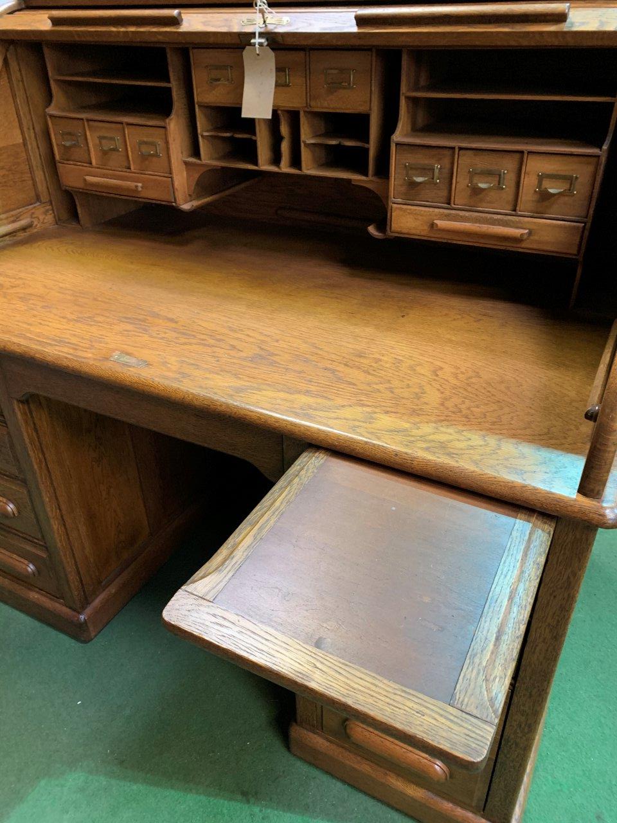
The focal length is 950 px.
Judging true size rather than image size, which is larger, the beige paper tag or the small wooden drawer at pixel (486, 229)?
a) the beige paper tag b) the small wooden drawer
b) the small wooden drawer
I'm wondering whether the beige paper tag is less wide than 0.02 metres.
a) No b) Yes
a) No
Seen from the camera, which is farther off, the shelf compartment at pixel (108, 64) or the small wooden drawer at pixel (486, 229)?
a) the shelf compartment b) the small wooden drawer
a) the shelf compartment
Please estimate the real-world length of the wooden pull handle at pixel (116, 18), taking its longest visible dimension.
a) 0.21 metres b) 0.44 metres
a) 0.21 metres
